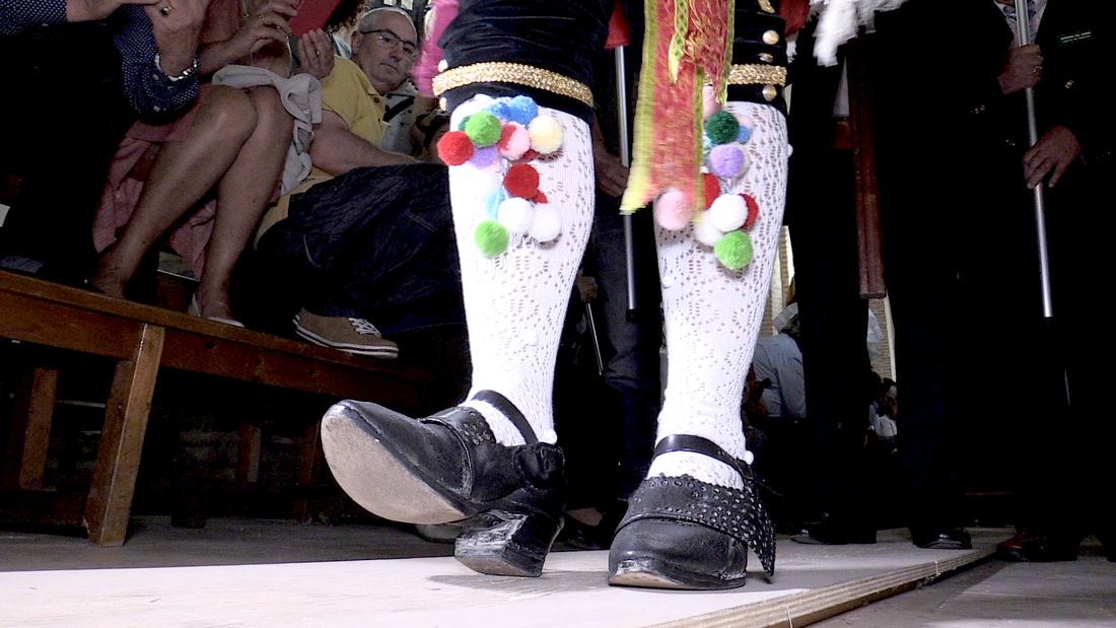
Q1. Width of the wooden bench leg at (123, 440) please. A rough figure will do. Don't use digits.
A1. Seven centimetres

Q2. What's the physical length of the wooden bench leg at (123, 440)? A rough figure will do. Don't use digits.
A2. Thirty-eight centimetres

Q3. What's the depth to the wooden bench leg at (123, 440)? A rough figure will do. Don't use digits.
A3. Two hundred thirty-five centimetres

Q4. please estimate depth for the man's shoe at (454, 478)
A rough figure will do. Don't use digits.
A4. One hundred fifty-five centimetres

